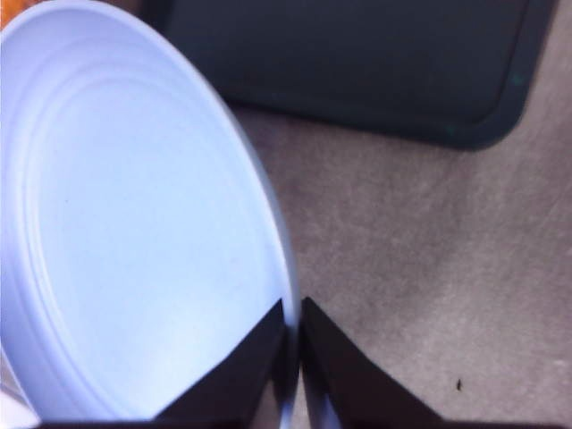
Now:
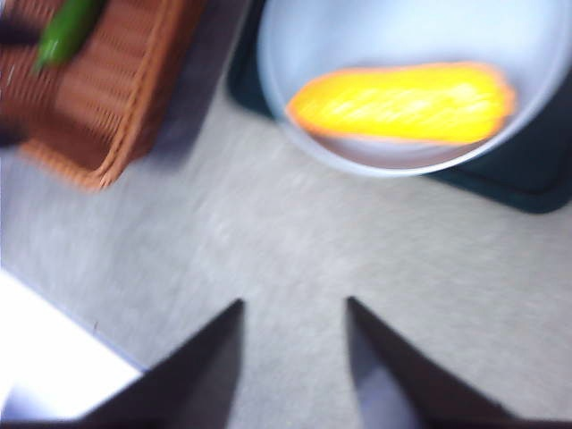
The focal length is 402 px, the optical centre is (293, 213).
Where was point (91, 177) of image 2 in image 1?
out of view
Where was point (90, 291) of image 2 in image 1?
out of view
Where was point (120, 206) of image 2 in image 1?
hidden
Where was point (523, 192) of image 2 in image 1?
[456, 125]
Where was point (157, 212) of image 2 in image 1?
hidden
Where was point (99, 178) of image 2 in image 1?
out of view
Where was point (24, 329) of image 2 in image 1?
out of view
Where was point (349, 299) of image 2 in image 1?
on the gripper
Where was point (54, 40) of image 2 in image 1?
out of view
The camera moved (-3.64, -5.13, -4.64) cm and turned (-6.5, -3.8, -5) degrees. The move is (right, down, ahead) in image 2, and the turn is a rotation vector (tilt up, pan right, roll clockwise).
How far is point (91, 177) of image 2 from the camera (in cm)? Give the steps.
Match in image 1: out of view, so can't triangulate
Estimated depth ≈ 31.6 cm
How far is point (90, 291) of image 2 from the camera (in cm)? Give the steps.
Match in image 1: out of view, so can't triangulate
Estimated depth ≈ 39.6 cm
